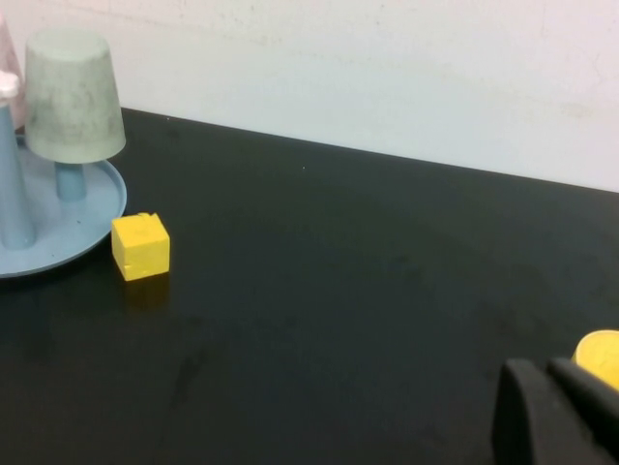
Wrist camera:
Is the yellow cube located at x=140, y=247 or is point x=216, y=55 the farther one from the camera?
point x=216, y=55
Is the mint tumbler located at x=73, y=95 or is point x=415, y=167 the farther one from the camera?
point x=415, y=167
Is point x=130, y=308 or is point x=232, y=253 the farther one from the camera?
point x=232, y=253
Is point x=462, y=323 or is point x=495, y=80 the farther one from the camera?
point x=495, y=80
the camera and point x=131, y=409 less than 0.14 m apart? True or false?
false
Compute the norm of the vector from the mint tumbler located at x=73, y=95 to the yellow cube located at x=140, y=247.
0.098 m
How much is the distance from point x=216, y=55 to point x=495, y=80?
0.242 m
